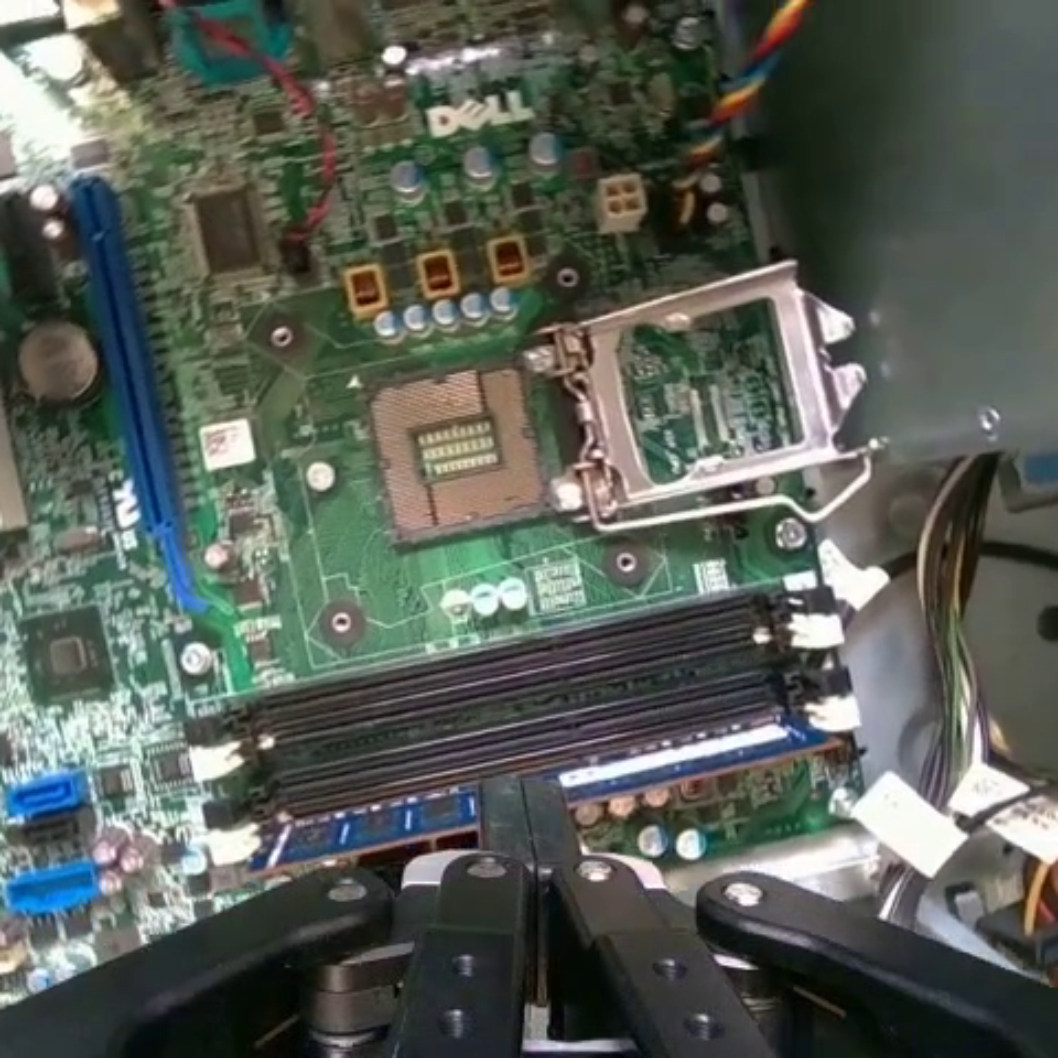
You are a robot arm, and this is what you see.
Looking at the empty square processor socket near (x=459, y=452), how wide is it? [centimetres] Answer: 4.0 centimetres.
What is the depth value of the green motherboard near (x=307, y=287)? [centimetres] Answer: 22.5 centimetres.
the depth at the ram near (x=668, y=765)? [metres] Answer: 0.198 metres.
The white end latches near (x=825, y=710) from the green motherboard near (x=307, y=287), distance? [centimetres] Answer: 16.7 centimetres.
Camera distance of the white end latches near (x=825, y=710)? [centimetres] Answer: 21.0 centimetres.
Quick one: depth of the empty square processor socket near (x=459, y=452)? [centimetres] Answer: 22.6 centimetres.
